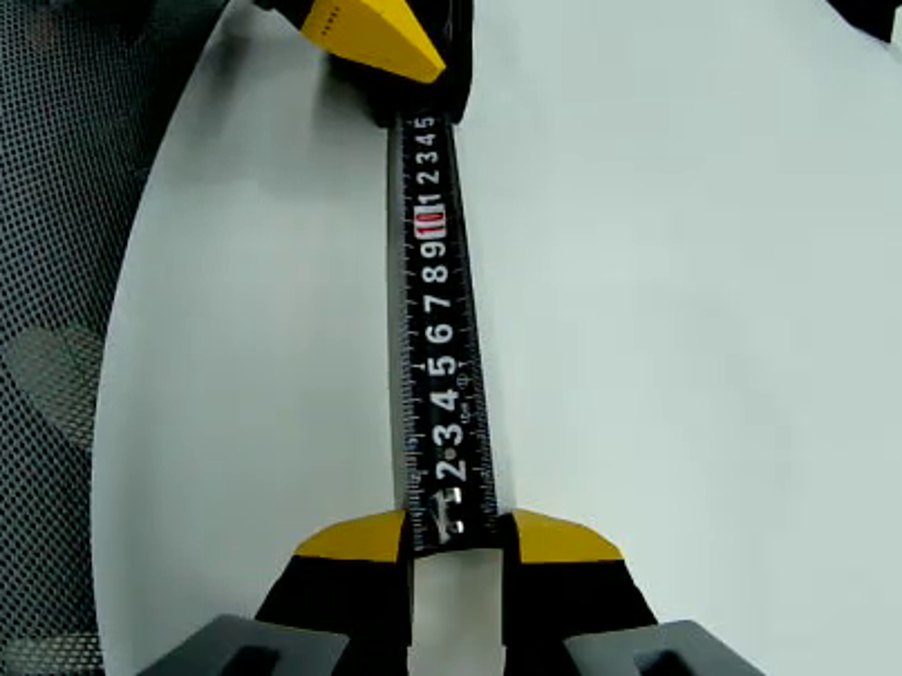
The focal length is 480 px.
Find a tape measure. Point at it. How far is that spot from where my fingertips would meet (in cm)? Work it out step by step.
Where the fingertips would meet: at (471, 493), depth: about 12.5 cm
Tape measure: at (451, 504), depth: about 10.8 cm
Ahead = object depth - fingertip depth = 10.8 - 12.5 = -1.7 cm
Right of the fingertips: about -0.6 cm
Down from the fingertips: about -0.5 cm
Distance = sqrt(ahead^2 + right^2 + down^2) = sqrt((-1.7)^2 + (-0.6)^2 + (-0.5)^2) = 1.9 cm
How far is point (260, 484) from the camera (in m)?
0.13
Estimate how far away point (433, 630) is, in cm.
11.1
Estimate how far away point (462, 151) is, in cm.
18.3
